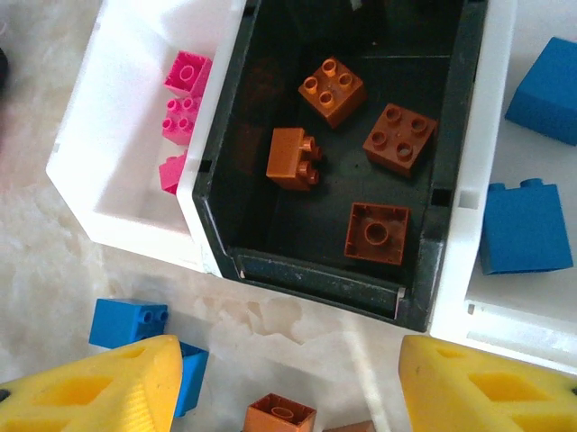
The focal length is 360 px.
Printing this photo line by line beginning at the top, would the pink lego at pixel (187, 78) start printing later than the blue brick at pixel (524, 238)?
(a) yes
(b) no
(b)
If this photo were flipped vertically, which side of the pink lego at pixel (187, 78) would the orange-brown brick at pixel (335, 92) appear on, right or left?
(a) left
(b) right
(b)
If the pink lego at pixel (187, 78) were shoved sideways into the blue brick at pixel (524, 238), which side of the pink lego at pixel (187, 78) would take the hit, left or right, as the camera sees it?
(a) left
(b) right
(b)
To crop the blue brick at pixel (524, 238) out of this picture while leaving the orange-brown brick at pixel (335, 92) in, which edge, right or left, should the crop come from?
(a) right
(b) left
(a)
